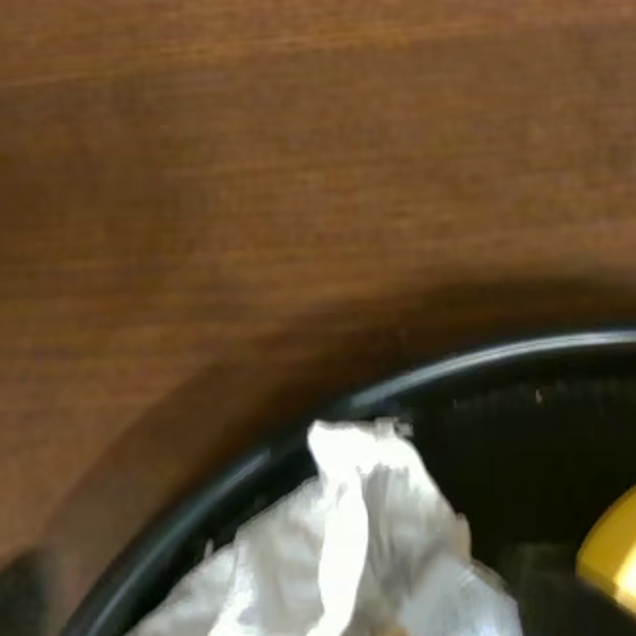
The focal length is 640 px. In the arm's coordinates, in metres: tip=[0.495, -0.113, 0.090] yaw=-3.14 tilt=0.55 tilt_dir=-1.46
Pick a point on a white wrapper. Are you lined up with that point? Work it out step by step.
White wrapper: pixel (325, 576)
Spot straight below the gripper: (300, 513)
Gap right in the image ≈ 0.006 m
Gap up in the image ≈ -0.014 m
Image right, in the arm's axes = (cos(yaw), sin(yaw)) = (cos(-3.14), sin(-3.14)) = (-1.000, -0.002)
Image up, in the arm's axes = (-sin(yaw), cos(yaw)) = (0.002, -1.000)
Move = gap right × image right + gap up × image up = 0.006 × (-1.000, -0.002) + (-0.014) × (0.002, -1.000) = (-0.006, 0.014) m
Goal = tip + move = (0.495, -0.113) + (-0.006, 0.014) = (0.489, -0.099) m
Distance to move = √((-0.006)² + 0.014²) = 0.015 m
Lined up (within 0.02 m)? 0.015 < 0.02, so yes
